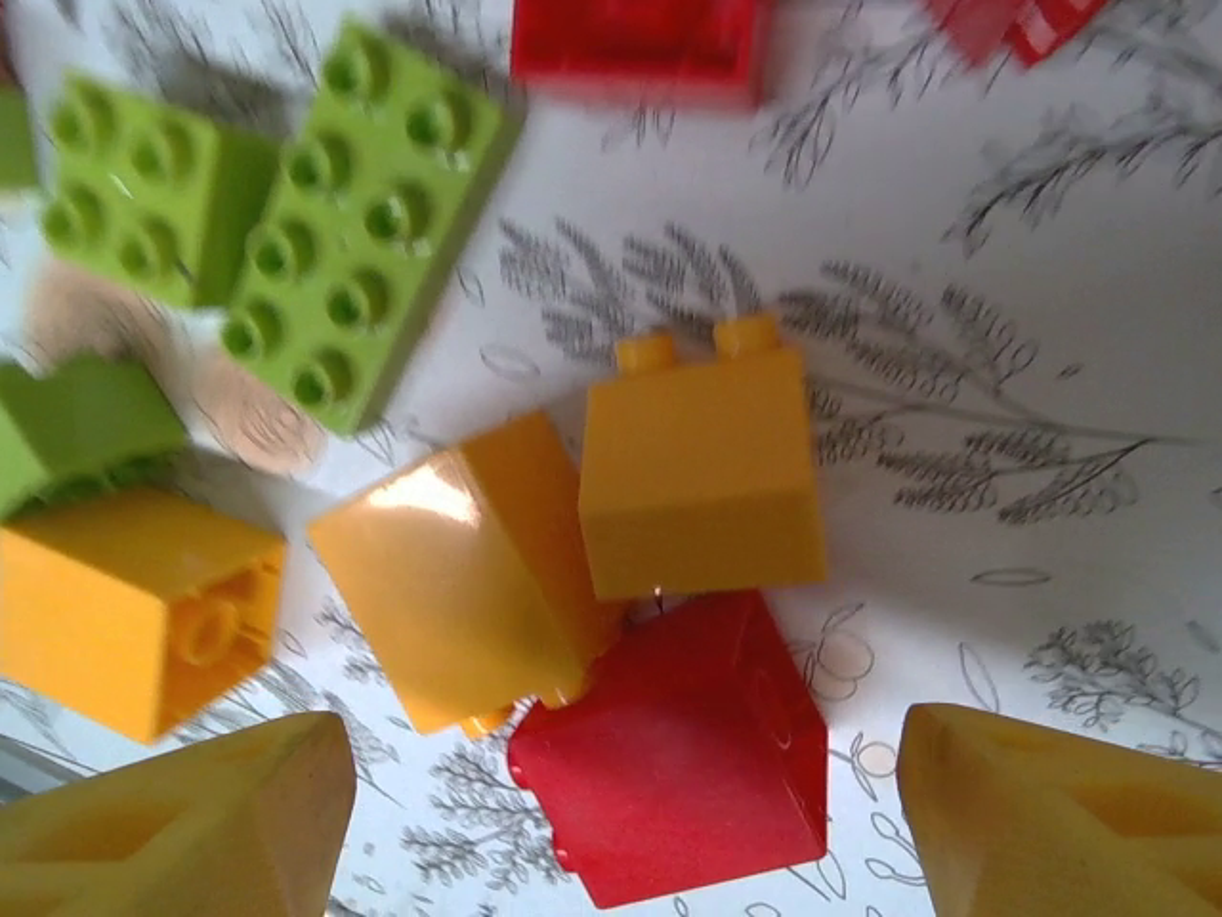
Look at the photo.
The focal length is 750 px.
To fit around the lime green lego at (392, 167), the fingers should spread 3.3 cm.
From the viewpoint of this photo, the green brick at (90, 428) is 13.7 cm away.
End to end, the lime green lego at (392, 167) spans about 6.2 cm.
